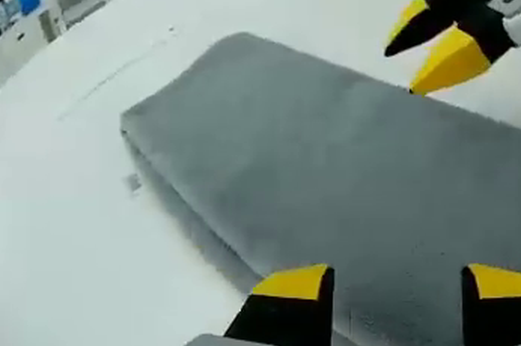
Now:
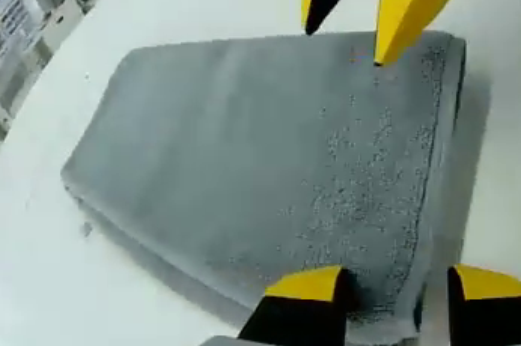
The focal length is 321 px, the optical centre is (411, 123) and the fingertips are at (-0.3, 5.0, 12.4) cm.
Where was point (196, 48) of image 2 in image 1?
[312, 62]
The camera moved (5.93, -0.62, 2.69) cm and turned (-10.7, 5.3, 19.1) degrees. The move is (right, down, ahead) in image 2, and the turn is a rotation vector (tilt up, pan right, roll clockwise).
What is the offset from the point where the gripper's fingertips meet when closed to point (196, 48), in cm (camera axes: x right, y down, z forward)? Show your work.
In image 1: (312, 62)
Lens distortion: too large to triangulate
Estimated depth ≈ 21.6 cm
Right of the camera ≈ -17.7 cm
Down from the camera ≈ -6.2 cm
Offset = (right, down, depth) − fingertips = (-17.7, -6.2, 21.6) − (-0.3, 5.0, 12.4) = (-17.4, -11.2, 9.2) cm
Is that point where the fingertips would close? no
